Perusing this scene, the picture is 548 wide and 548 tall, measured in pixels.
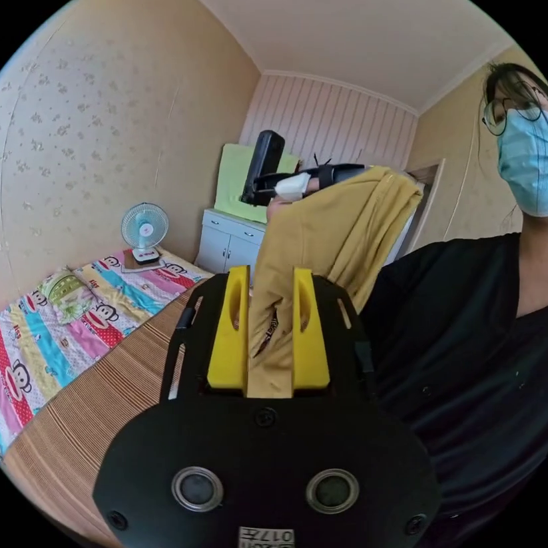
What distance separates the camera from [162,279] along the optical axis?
112.1 cm

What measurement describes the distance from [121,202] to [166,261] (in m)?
0.604

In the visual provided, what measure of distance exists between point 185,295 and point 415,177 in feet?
7.878

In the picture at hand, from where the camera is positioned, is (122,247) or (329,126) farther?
(329,126)

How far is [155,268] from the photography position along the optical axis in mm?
1225

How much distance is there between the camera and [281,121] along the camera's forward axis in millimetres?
1933

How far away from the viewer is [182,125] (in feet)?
4.223

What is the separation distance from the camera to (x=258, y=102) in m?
1.912

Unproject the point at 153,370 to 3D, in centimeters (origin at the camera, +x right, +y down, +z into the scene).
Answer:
(-46.5, 37.3, 58.1)

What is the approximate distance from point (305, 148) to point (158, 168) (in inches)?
65.30

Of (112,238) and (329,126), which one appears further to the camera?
(329,126)

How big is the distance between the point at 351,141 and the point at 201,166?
178.2 centimetres

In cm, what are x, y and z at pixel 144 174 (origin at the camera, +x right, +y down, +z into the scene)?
(-106.4, -80.8, 119.3)

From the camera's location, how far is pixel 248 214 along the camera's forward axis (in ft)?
7.175

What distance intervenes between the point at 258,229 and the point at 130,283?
141.1 centimetres

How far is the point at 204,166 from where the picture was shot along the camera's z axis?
1798mm

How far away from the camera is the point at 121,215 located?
3.711 ft

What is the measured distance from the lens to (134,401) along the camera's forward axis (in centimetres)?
44.6

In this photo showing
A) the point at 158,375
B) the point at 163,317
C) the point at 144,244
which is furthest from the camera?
the point at 144,244

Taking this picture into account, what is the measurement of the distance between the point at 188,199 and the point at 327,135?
1809 millimetres

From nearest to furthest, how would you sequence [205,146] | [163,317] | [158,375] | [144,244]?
[158,375] → [163,317] → [144,244] → [205,146]

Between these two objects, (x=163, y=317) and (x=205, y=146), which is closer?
(x=163, y=317)

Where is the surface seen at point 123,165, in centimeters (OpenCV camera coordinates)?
(-112.3, -80.0, 97.8)
